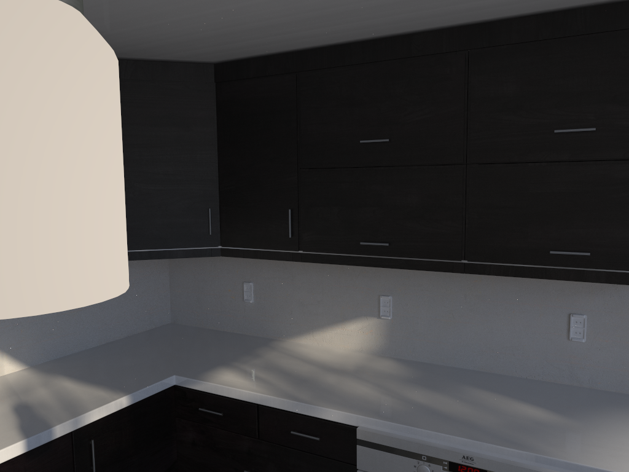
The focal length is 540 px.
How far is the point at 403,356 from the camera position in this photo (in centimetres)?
257

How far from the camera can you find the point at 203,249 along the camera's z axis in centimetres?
261

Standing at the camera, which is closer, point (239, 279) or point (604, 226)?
point (604, 226)

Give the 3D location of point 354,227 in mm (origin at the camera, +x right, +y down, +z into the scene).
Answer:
(165, -69, 2263)

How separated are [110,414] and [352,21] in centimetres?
173

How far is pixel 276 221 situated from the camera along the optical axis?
2451 mm

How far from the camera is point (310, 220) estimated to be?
7.75ft

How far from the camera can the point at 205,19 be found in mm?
1887

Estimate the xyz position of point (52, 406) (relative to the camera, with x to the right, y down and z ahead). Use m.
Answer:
(-0.99, 0.61, 2.06)

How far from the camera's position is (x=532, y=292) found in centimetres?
226

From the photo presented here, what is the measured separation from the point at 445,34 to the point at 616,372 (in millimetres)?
1460

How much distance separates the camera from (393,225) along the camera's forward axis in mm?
2175

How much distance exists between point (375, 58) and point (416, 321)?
3.85 feet

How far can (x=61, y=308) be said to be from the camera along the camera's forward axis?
218 mm

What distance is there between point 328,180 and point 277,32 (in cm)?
62

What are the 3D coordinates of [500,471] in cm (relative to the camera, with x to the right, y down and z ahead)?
(58, 70, 169)

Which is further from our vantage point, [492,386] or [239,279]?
[239,279]

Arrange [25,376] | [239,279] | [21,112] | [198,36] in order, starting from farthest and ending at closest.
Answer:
[239,279] → [25,376] → [198,36] → [21,112]

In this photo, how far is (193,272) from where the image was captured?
3.17m

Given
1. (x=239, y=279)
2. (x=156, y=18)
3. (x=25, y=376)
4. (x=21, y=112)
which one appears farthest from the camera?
(x=239, y=279)

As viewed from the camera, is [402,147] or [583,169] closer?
[583,169]

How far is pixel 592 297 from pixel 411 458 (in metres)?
0.97

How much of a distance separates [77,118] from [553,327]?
7.59ft
